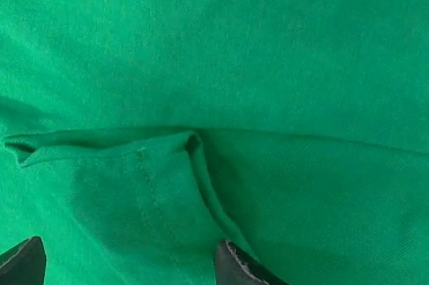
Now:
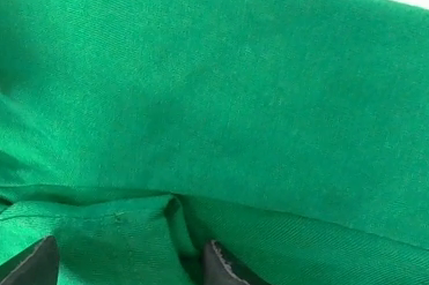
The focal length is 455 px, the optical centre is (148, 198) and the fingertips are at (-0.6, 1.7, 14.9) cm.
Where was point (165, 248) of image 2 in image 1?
[187, 183]
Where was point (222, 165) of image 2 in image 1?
[242, 94]
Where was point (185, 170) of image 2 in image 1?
[205, 102]
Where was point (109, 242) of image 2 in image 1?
[131, 180]
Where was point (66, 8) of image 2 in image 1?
out of view
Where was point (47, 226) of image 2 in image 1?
[70, 167]
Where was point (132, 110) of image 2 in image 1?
[151, 46]
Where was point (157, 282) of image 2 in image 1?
[179, 218]
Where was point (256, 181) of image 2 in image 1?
[276, 107]
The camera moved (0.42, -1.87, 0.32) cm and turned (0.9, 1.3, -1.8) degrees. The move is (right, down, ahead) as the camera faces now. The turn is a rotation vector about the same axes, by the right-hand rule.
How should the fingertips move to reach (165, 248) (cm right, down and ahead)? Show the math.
Match in image 1: (187, 183)
Lens distortion: small
With the camera's turn undone = (187, 183) rotated by (-0.9, -1.3, 1.8) degrees = (177, 191)
Parallax in y = 191 − 248 = -57 px
Pixels from centre = 191 − 198 = -7 px
Depth = (focal length × move down − pixels from centre × move ahead) ÷ parallax = (455 × (-1.87) − (-7) × 0.32) ÷ (-57) = (-850.85 − (-2.24)) ÷ (-57) = -848.61 ÷ (-57) = 14.9 cm
Right of the camera = (x − centre x) × depth ÷ focal length = (165 − 148) × 14.9 ÷ 455 = 0.6 cm
Down from the camera = (y − centre y) × depth ÷ focal length = (248 − 198) × 14.9 ÷ 455 = 1.6 cm
Offset = (right, down, depth) − fingertips = (0.6, 1.6, 14.9) − (-0.6, 1.7, 14.9) = (1.2, -0.1, 0.0) cm
Between the fingers? yes
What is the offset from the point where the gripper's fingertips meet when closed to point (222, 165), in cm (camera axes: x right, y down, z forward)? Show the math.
Match in image 1: (242, 94)
Lens distortion: small
With the camera's turn undone = (242, 94) rotated by (-0.9, -1.3, 1.8) degrees = (234, 105)
Parallax in y = 105 − 165 = -60 px
Pixels from centre = 105 − 198 = -93 px
Depth = (focal length × move down − pixels from centre × move ahead) ÷ parallax = (455 × (-1.87) − (-93) × 0.32) ÷ (-60) = (-850.85 − (-29.76)) ÷ (-60) = -821.09 ÷ (-60) = 13.7 cm
Right of the camera = (x − centre x) × depth ÷ focal length = (222 − 148) × 13.7 ÷ 455 = 2.2 cm
Down from the camera = (y − centre y) × depth ÷ focal length = (165 − 198) × 13.7 ÷ 455 = -1.0 cm
Offset = (right, down, depth) − fingertips = (2.2, -1.0, 13.7) − (-0.6, 1.7, 14.9) = (2.8, -2.7, -1.2) cm
Between the fingers? no
